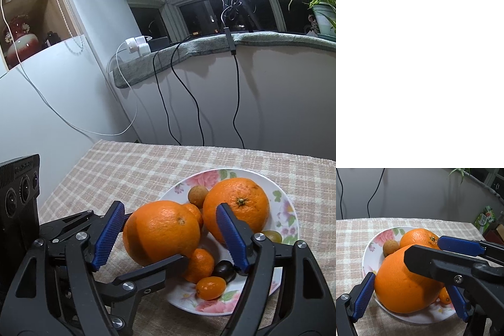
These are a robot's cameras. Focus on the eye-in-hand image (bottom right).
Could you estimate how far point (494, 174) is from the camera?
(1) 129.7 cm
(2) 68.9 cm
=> (1)
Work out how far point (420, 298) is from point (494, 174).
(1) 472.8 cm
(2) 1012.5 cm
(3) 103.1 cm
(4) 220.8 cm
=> (4)
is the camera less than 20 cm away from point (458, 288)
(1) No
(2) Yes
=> (2)
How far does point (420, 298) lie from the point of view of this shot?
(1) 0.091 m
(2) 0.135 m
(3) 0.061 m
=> (1)
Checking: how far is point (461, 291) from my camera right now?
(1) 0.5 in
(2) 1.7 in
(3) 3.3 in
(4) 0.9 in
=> (3)
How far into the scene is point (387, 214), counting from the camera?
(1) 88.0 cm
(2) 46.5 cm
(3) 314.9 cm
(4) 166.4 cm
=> (2)
